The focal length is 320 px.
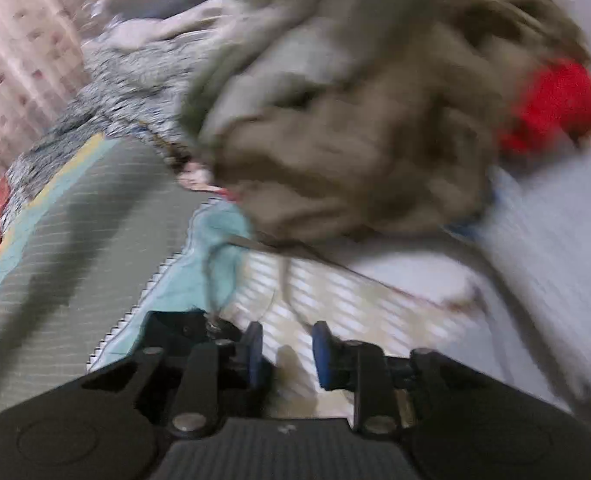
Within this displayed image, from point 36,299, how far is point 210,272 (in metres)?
0.302

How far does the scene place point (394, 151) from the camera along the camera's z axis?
0.155m

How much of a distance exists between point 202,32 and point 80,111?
21.35 inches

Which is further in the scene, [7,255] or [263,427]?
[7,255]

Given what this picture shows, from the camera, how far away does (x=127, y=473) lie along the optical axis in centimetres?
3.6

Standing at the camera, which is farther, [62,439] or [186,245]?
[186,245]

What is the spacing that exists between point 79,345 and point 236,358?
1.135ft

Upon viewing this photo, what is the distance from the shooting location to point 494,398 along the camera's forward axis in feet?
0.184

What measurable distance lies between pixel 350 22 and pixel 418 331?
165 millimetres

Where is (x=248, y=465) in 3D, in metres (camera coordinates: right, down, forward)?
(-0.007, 0.037, 0.043)

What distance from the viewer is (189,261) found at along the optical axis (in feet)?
1.059

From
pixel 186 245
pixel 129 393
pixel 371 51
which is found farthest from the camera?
pixel 186 245

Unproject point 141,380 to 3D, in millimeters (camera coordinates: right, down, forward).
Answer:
(-37, 34, 66)

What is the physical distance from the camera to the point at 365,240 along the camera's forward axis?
0.222 metres

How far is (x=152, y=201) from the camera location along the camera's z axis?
17.17 inches

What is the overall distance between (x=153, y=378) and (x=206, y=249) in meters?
0.254

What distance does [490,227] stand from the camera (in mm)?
142

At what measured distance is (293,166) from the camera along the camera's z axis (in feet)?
0.598

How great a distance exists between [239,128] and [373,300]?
0.140 m

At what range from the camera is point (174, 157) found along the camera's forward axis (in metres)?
0.452

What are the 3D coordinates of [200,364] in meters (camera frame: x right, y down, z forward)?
(-0.025, 0.033, 0.079)

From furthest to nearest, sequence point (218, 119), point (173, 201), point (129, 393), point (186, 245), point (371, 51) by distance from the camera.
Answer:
point (173, 201) → point (186, 245) → point (218, 119) → point (371, 51) → point (129, 393)

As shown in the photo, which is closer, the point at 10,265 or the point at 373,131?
the point at 373,131
